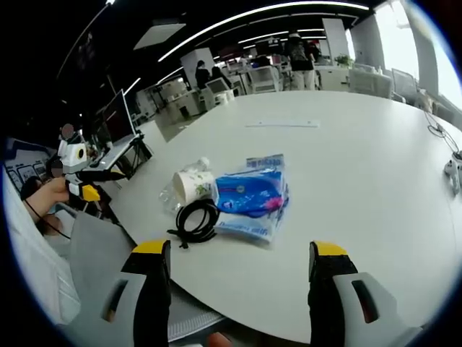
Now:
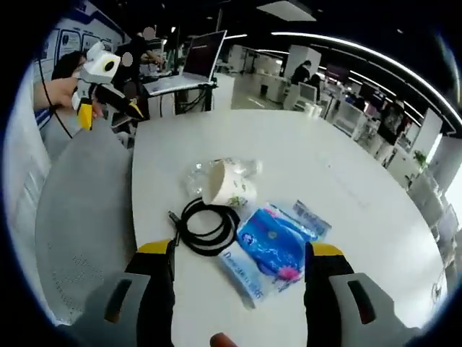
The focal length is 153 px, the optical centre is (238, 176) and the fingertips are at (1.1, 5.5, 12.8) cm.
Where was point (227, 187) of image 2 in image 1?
[187, 183]
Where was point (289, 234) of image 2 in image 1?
[252, 179]
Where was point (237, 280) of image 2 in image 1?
[239, 232]
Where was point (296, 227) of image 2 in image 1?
[256, 173]
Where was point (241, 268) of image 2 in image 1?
[237, 224]
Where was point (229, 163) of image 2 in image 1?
[182, 172]
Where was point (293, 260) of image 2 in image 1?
[270, 193]
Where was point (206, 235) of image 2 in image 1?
[200, 225]
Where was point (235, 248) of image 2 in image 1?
[224, 216]
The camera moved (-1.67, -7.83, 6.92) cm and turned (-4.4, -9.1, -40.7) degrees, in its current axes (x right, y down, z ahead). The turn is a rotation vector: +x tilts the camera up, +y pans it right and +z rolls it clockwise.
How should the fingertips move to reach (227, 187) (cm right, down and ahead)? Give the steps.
Match in image 1: (187, 183)
Lens distortion: small
With the camera's turn undone = (187, 183) rotated by (4.4, 9.1, 40.7) degrees = (222, 146)
Shift in y = 146 - 187 = -41 px
Pixels from centre = 146 - 176 = -30 px
Depth = (focal length * move down - pixels from centre * move ahead) / shift = (153 * (-7.83) - (-30) * 6.92) / (-41) = (-1197.99 - (-207.6)) / (-41) = -990.39 / (-41) = 24.2 cm
Right of the camera = (x - centre x) * depth / focal length = (227 - 238) * 24.2 / 153 = -1.7 cm
Down from the camera = (y - centre y) * depth / focal length = (187 - 176) * 24.2 / 153 = 1.7 cm
Offset = (right, down, depth) - fingertips = (-1.7, 1.7, 24.2) - (1.1, 5.5, 12.8) = (-2.8, -3.8, 11.4) cm
Would closing now pinch that exact spot? no
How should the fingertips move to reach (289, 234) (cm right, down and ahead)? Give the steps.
Match in image 1: (252, 179)
Lens distortion: too large to triangulate
Depth by eye ~ 22.4 cm
Right of the camera ~ 8.3 cm
Down from the camera ~ 9.4 cm
Offset = (right, down, depth) - fingertips = (8.3, 9.4, 22.4) - (1.1, 5.5, 12.8) = (7.2, 3.9, 9.6) cm
Would closing now pinch that exact spot? no
